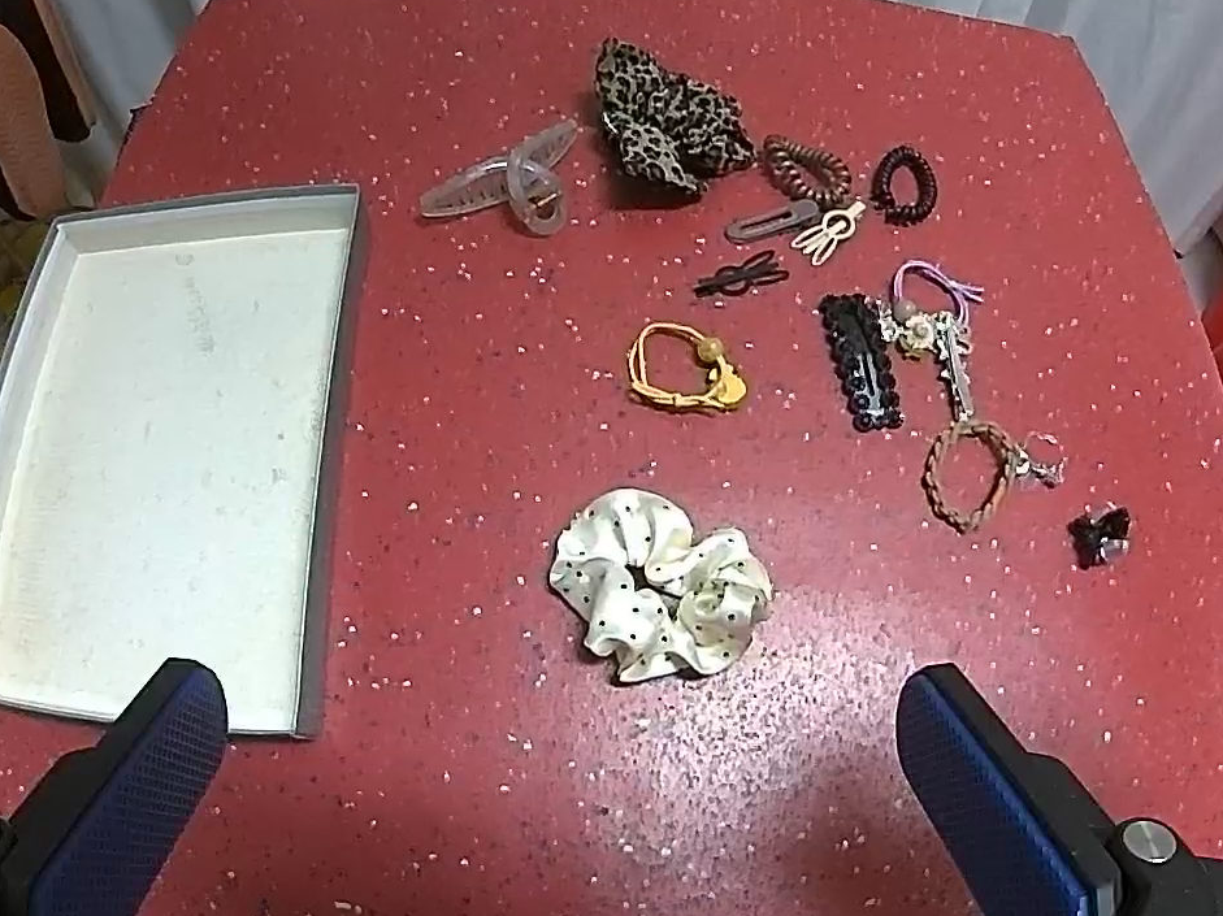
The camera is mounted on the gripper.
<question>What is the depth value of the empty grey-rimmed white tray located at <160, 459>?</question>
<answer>around 385 millimetres</answer>
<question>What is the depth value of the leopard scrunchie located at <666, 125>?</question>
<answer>around 437 millimetres</answer>
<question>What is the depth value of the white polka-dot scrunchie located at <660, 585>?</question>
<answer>around 341 millimetres</answer>
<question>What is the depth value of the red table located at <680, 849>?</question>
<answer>around 307 millimetres</answer>
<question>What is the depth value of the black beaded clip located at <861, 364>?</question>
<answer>around 394 millimetres</answer>
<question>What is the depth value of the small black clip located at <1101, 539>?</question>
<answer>around 341 millimetres</answer>
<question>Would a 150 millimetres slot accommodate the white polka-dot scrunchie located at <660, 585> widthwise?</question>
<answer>yes</answer>
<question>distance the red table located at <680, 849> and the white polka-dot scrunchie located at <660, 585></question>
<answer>around 116 millimetres</answer>
